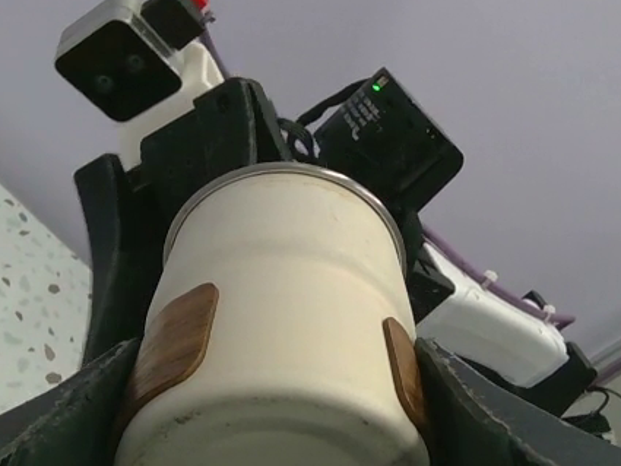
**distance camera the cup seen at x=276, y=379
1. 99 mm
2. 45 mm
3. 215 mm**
1.

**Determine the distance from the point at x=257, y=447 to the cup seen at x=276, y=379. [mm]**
14 mm.

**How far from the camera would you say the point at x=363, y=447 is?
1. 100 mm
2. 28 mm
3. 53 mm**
1.

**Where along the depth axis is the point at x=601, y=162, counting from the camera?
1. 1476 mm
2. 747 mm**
2.

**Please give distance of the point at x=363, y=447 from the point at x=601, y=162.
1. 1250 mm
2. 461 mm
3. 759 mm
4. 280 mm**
3.

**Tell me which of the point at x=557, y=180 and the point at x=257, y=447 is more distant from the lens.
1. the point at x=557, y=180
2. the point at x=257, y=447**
1.

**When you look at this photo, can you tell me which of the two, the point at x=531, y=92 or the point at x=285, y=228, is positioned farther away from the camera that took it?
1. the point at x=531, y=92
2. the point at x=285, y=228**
1.

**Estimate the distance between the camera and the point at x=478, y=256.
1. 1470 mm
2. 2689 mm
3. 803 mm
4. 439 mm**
3.

